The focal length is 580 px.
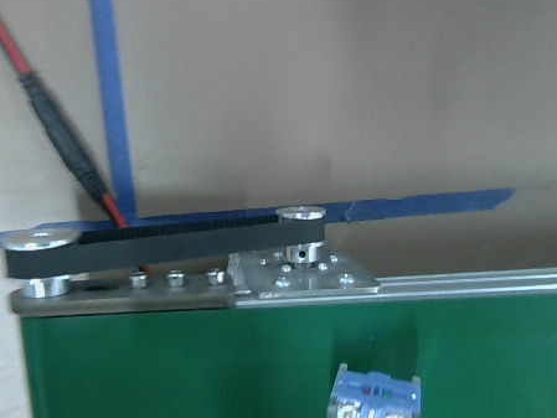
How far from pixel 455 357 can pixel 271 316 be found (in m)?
0.075

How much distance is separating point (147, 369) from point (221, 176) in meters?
0.099

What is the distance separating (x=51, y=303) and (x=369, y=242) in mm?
153

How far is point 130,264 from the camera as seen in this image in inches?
8.03

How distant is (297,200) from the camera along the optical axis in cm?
27.5

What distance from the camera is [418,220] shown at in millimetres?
285

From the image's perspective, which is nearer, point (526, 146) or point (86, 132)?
point (86, 132)

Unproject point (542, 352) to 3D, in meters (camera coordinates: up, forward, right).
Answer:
(-0.057, 0.229, 0.103)

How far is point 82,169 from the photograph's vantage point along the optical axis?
252 mm

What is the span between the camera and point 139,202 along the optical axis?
264mm

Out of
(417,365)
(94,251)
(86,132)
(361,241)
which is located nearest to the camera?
(94,251)

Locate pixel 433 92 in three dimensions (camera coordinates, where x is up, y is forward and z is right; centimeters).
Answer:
(5.4, 27.6, 7.2)

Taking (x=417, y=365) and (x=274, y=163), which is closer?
(x=417, y=365)

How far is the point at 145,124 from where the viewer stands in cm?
25.9

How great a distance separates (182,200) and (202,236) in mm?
55

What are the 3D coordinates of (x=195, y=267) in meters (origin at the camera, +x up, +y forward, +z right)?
(-0.023, 0.222, -0.032)

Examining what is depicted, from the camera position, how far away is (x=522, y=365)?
0.229m

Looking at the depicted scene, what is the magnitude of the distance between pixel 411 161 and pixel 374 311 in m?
0.093

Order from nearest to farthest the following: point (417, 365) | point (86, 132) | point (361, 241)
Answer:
point (417, 365)
point (86, 132)
point (361, 241)

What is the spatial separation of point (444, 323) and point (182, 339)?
0.099 metres

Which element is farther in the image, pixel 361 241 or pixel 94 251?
pixel 361 241

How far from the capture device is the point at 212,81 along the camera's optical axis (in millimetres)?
260

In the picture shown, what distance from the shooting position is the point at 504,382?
0.753 feet
